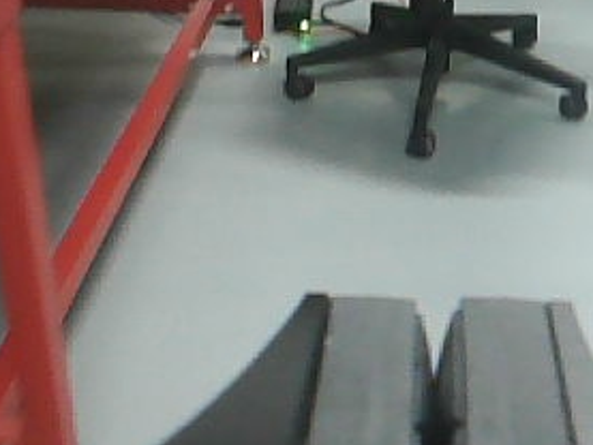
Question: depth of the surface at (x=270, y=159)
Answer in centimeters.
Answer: 208.3 cm.

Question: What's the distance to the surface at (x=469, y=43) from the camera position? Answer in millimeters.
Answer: 2354 mm.

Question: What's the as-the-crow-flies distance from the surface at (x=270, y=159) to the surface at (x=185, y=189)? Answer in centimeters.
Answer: 19.7 cm.

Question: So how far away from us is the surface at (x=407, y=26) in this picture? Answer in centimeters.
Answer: 243.6 cm.

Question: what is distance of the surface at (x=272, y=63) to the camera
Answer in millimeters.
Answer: 2510 mm.

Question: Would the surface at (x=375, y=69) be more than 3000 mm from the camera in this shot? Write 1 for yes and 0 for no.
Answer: 0

